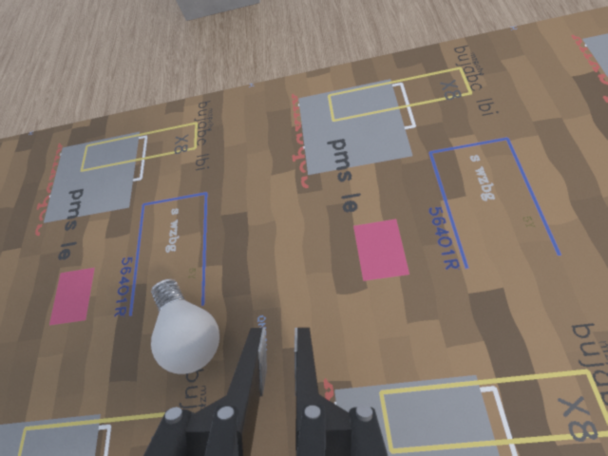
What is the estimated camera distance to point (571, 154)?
186 millimetres

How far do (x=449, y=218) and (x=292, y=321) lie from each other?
103 mm

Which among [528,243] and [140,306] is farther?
[140,306]

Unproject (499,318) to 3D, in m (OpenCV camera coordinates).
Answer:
(0.094, 0.044, 0.159)

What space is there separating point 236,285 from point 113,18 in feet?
8.311

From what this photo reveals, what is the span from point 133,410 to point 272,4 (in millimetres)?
2116

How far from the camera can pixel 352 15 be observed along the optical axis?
1.670m

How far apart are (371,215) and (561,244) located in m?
0.096

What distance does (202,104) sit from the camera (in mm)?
253

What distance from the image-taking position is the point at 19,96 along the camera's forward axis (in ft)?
6.171

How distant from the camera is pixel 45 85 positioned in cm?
187.9

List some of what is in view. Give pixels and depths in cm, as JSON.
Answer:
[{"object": "bulb", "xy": [181, 331], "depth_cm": 15.2}]

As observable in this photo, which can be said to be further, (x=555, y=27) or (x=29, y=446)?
(x=555, y=27)

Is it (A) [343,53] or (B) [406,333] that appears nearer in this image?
(B) [406,333]

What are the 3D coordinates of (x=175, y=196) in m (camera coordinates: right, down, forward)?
(-0.086, -0.021, 0.222)

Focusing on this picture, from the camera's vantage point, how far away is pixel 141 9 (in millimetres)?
2019

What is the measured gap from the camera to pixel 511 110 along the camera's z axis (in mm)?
204

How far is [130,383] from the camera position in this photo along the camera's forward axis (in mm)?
177
